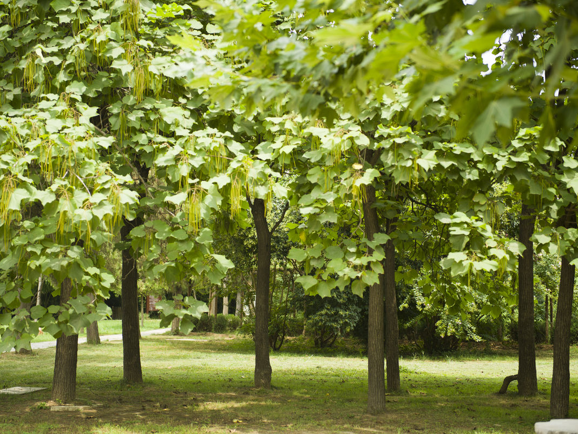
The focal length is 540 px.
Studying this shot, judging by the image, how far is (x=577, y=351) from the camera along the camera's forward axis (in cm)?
2044

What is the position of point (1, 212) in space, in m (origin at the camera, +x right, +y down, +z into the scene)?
(-2.66, -0.05, 4.94)

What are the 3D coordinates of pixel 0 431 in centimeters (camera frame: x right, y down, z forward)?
(-344, 256, 637)

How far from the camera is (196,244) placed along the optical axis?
5.43 metres

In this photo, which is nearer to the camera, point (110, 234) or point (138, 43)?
point (110, 234)

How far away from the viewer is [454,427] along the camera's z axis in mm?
7079

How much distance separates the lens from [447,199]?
923 cm

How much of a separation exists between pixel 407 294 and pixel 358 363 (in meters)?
3.21

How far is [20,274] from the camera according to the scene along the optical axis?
534 cm

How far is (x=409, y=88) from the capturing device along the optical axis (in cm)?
224

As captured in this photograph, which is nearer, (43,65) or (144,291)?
(43,65)

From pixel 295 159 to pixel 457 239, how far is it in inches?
98.8

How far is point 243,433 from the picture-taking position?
256 inches

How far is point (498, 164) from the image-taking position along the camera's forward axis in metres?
5.79

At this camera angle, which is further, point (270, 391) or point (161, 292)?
point (161, 292)

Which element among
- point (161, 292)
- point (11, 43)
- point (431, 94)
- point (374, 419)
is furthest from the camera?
point (161, 292)

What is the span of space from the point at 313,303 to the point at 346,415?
436 inches

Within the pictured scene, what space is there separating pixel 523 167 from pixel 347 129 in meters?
1.93

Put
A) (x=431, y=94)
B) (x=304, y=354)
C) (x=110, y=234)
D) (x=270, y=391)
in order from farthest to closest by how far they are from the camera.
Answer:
(x=304, y=354), (x=270, y=391), (x=110, y=234), (x=431, y=94)

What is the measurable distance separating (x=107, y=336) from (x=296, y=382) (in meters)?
17.8

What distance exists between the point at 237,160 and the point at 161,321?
179cm

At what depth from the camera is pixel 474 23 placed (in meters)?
2.20

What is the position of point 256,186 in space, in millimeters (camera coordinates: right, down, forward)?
(-344, -318, 5665)
